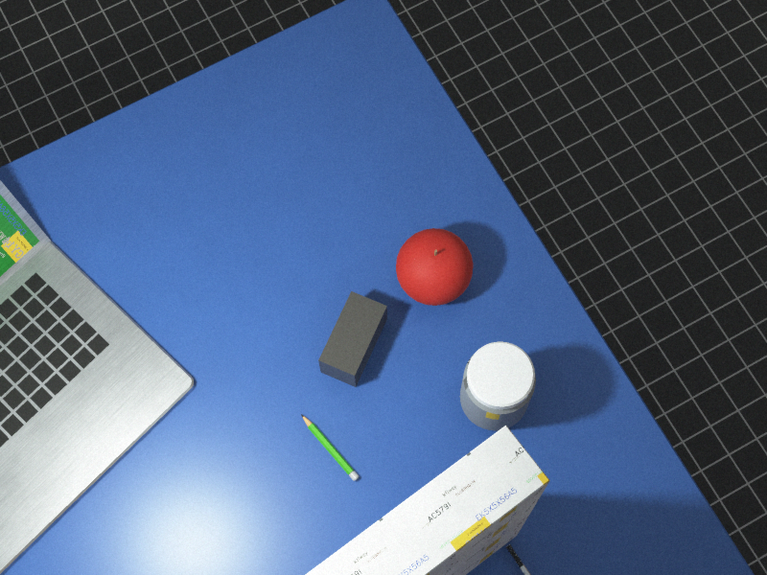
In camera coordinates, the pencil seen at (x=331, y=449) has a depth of four feet.
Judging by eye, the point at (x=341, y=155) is five feet from the camera.
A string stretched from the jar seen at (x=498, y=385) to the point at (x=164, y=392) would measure one foot.
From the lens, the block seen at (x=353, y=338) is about four feet away.
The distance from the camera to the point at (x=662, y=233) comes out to seven feet.
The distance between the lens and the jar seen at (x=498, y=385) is four feet.
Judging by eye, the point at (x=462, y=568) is four feet from the camera.
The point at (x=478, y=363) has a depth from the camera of four feet.
